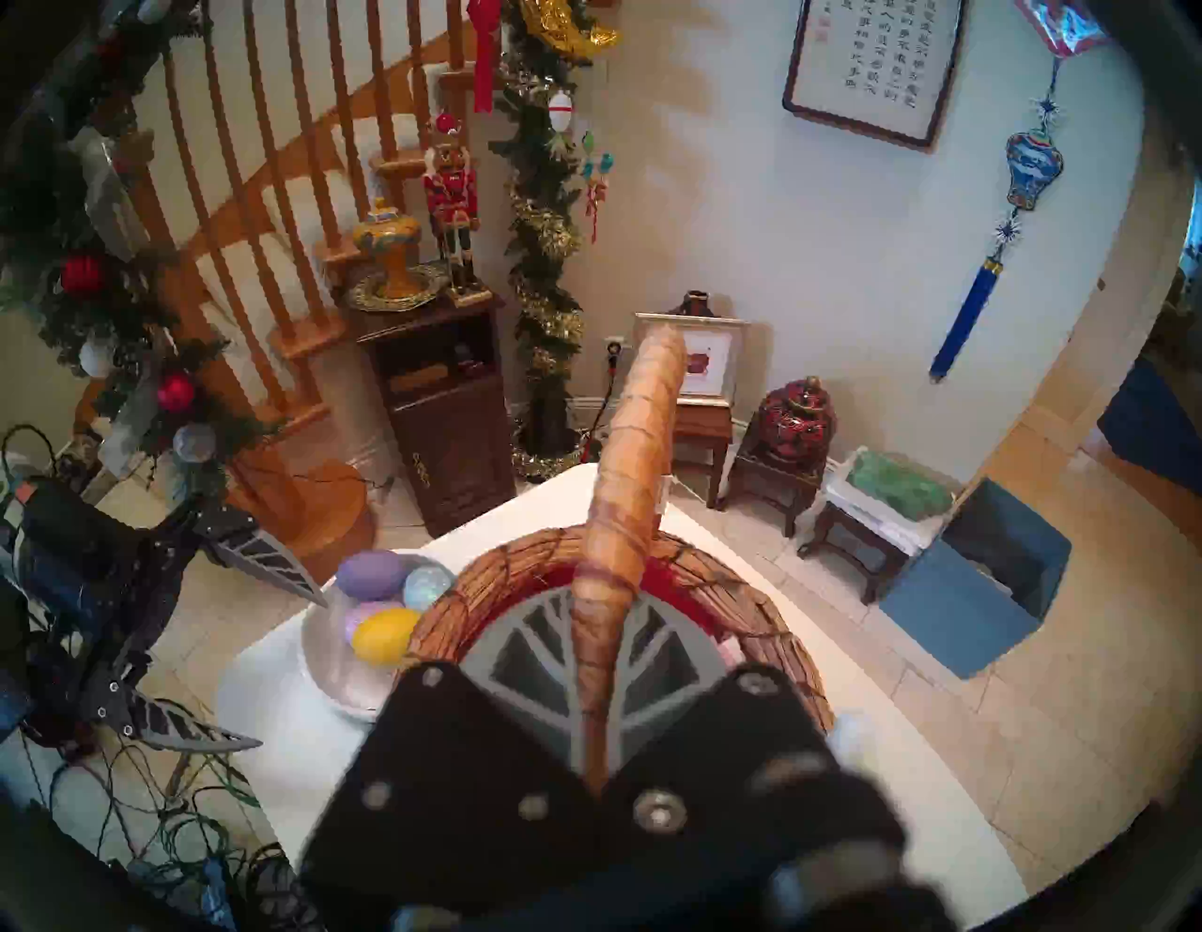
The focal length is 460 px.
- the purple egg @ <373, 574> width, estimated: 2.1 inches
- closer to camera (the purple egg @ <373, 574> vs the blue box): The purple egg
